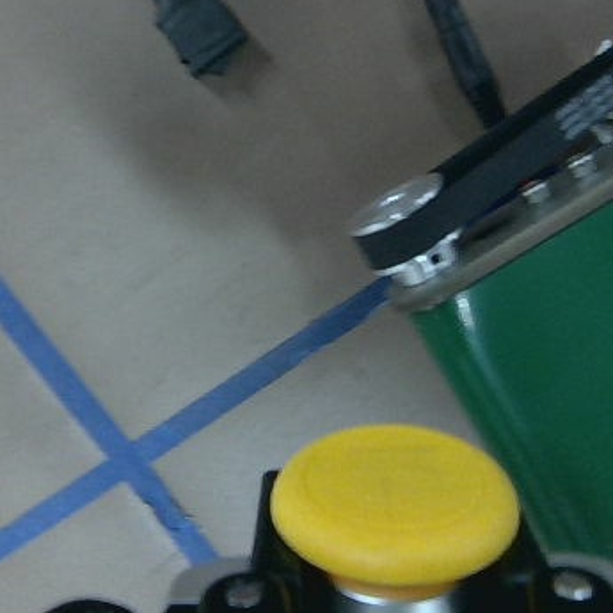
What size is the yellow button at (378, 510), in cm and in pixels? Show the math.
Physical size: about 4.0 cm
Edges: (278, 529), (512, 487)
Apparent size = sqrt((512 - 278)^2 + (529 - 487)^2) = 238 px
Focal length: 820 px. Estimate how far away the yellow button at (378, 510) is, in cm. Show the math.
Depth = focal length * physical size / apparent size = 820 * 4.0 / 238 = 13.8 cm
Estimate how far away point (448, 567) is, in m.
0.123
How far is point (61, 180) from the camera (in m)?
0.270
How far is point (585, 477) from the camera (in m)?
0.225
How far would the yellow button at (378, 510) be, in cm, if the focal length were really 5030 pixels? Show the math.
Depth = focal length * physical size / apparent size = 5030 * 4.0 / 238 = 84.5 cm
